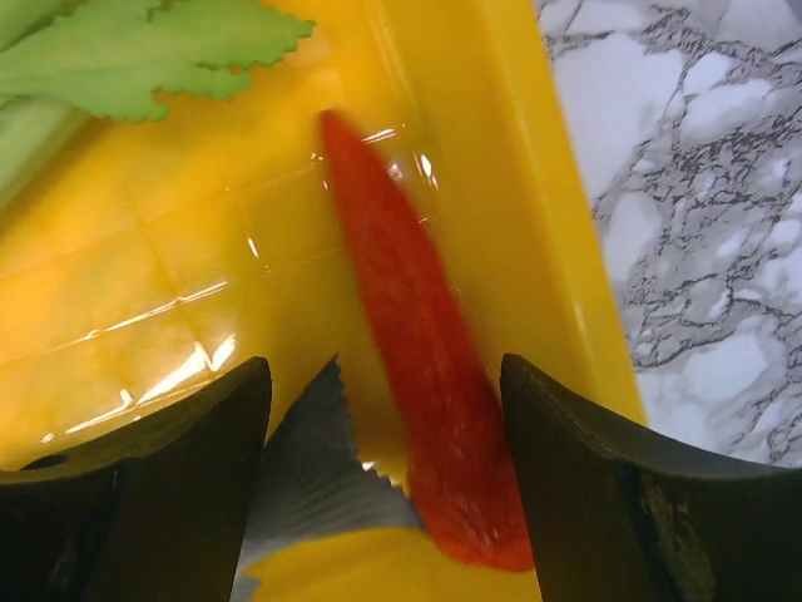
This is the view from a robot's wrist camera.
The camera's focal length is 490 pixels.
Would a 0.06 m slot accommodate the red pepper widthwise?
a) No b) Yes
b) Yes
Please, the length of the red pepper?
a) 0.120 m b) 0.341 m c) 0.202 m
a) 0.120 m
Can you tell me which is farther away, the flat green leaf or the marbled table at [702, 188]?
a) the flat green leaf b) the marbled table
b) the marbled table
